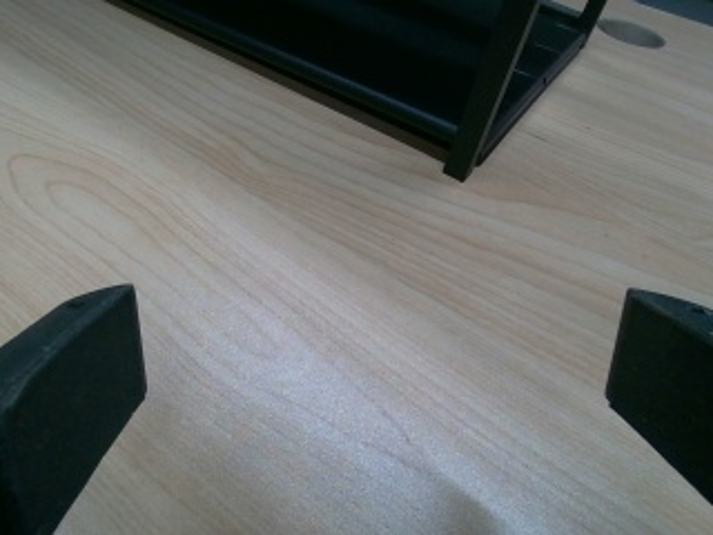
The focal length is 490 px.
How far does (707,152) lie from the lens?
1.309ft

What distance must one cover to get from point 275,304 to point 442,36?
1.030ft

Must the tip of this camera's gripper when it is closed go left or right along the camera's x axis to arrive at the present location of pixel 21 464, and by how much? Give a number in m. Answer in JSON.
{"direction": "left", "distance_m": 0.046}

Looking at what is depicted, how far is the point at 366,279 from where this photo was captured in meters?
0.250

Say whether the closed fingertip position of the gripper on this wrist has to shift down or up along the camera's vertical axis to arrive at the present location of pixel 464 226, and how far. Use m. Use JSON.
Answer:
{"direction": "up", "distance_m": 0.031}

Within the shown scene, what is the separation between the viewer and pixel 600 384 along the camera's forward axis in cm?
22.9

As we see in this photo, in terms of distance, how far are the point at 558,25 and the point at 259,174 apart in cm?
38.0

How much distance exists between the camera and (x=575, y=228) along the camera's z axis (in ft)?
1.005

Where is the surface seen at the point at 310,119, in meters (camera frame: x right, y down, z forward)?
(-0.033, -0.105, 0.342)

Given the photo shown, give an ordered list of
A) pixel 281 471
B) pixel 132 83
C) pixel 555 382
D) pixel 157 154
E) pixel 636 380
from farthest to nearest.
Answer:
pixel 132 83 > pixel 157 154 > pixel 555 382 > pixel 281 471 > pixel 636 380

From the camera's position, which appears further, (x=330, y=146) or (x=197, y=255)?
(x=330, y=146)

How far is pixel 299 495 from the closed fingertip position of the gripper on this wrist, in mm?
100

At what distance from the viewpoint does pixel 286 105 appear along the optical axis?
34.9 cm

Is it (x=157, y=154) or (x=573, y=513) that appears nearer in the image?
(x=573, y=513)

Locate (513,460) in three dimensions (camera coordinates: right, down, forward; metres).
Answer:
(0.063, 0.077, 0.197)

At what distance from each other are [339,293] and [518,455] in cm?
10.6

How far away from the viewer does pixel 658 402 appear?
87mm

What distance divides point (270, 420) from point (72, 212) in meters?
0.157

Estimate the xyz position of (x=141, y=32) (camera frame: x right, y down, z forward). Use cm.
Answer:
(-17.9, -19.6, 39.2)

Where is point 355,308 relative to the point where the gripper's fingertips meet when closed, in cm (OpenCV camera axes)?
(-0.4, 1.3, 12.3)

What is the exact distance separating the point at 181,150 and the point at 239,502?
214 mm

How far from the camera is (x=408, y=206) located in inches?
11.58

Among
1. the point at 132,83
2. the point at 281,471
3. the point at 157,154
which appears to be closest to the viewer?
the point at 281,471

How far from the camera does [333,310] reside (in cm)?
23.3

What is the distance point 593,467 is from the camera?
201mm

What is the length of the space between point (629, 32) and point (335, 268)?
0.528 metres

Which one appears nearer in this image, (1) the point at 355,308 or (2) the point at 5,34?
(1) the point at 355,308
